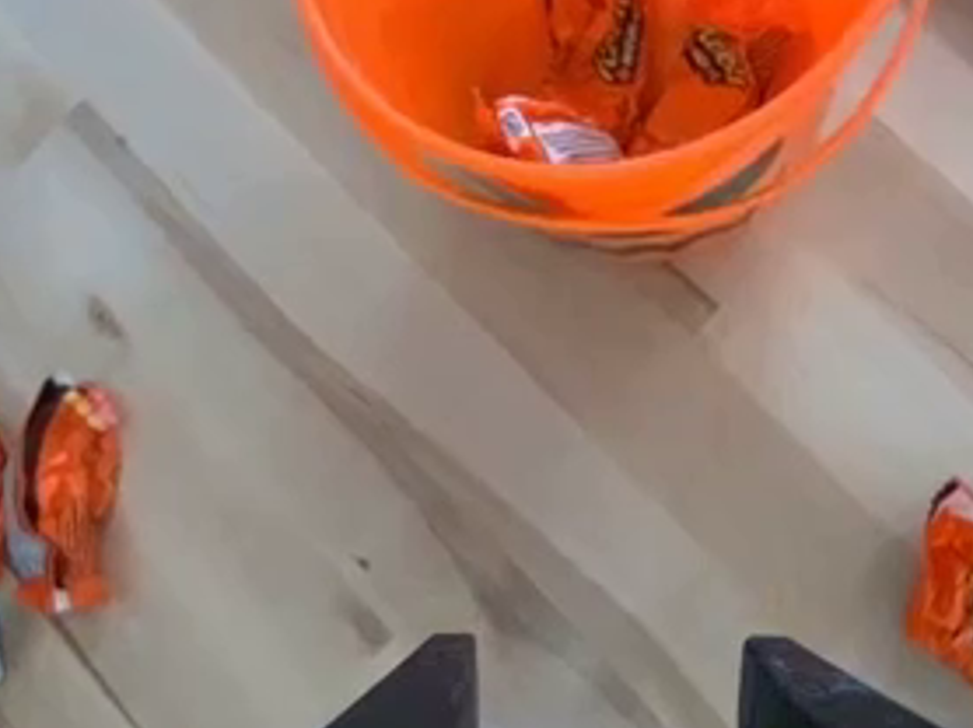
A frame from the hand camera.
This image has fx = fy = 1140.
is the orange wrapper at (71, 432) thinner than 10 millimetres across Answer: Nope
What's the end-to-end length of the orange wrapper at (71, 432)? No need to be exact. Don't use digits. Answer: Seventy-six millimetres
